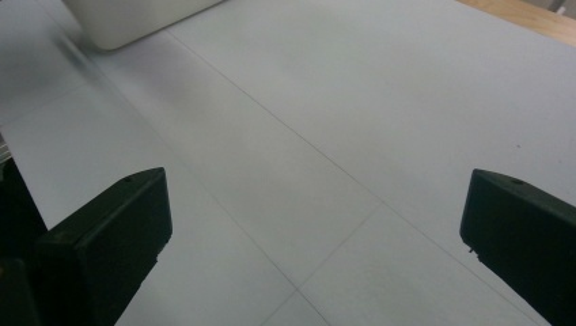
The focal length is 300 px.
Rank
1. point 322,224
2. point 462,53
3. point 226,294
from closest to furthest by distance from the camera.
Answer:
point 226,294
point 322,224
point 462,53

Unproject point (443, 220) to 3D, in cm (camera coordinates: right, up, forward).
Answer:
(11.7, -4.3, 22.0)

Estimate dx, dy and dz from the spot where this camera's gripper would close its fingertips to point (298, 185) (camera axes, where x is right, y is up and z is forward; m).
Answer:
(0.000, -0.012, 0.128)

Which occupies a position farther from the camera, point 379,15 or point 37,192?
point 379,15

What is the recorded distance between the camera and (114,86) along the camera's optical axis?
12.34 inches

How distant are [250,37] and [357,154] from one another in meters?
0.20

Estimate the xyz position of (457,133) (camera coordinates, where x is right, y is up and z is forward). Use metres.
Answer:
(0.153, 0.026, 0.264)

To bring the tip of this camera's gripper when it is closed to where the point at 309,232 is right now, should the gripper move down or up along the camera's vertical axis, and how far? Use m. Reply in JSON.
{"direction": "down", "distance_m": 0.045}

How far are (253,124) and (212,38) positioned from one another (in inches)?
5.83

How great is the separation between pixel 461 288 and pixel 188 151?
0.23 meters

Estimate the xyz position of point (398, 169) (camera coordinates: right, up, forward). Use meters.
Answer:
(0.093, -0.005, 0.246)

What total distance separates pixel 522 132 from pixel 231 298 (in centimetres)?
28.2

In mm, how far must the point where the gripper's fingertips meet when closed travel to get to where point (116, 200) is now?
66

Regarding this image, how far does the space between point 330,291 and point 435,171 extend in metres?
0.13

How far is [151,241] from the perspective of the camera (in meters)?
0.07

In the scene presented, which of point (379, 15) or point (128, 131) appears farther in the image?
point (379, 15)

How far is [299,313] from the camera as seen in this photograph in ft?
0.62

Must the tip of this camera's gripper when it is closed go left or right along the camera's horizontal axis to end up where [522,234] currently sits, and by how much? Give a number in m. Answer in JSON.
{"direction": "right", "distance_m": 0.050}

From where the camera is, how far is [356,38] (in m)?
0.35

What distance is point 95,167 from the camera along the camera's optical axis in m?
0.26

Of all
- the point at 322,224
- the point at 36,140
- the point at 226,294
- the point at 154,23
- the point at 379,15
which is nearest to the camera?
the point at 226,294

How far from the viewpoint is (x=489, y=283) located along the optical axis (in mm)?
195

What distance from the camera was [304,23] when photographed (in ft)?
1.20

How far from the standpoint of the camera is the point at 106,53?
0.34 m

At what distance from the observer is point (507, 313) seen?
185 mm

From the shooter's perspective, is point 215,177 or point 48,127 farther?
point 48,127

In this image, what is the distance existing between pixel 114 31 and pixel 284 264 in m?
0.31
